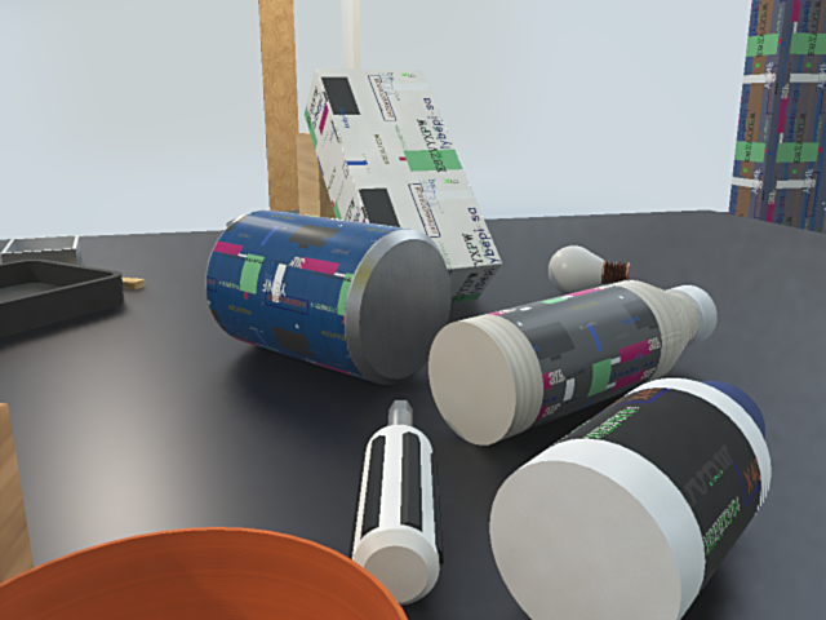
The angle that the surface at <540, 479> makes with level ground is 90 deg.
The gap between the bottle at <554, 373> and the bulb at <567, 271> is 10.8 cm.
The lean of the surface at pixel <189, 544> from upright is 1 deg.
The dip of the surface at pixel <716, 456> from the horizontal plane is 46 deg.
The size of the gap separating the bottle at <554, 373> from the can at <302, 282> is 3.5 cm.
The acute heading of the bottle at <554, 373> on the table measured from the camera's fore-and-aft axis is 51 deg.
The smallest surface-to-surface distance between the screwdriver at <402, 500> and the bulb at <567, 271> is 24.2 cm.
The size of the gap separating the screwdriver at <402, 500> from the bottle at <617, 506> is 1.3 cm.
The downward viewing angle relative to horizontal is 15 deg.
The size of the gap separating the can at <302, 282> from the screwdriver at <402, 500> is 4.0 cm.
